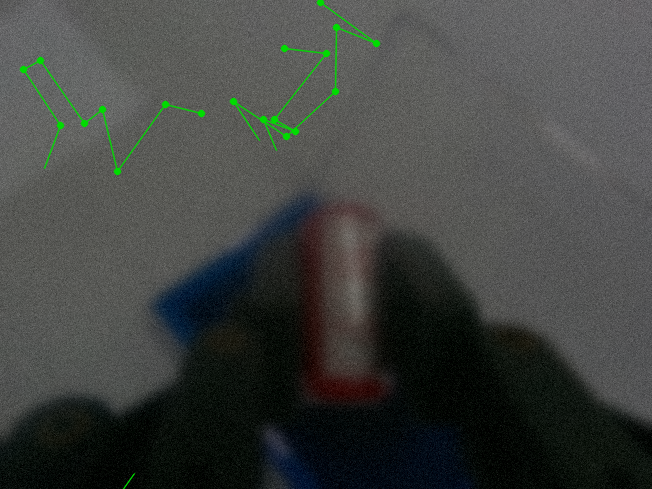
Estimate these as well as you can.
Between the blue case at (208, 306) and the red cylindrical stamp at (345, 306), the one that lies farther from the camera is the blue case.
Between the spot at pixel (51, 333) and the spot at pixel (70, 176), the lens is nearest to the spot at pixel (51, 333).
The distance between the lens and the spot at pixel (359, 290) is 90 mm.
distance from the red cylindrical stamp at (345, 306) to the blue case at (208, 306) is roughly 100 mm
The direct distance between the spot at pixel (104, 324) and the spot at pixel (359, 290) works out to 137 mm.
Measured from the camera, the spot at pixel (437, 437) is 167 mm away.
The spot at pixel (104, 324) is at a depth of 181 mm.
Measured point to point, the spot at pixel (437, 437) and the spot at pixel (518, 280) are 87 mm apart.
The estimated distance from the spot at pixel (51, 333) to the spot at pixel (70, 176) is 76 mm.
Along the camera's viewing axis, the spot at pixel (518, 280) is 213 mm out.
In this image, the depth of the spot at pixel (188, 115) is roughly 228 mm.
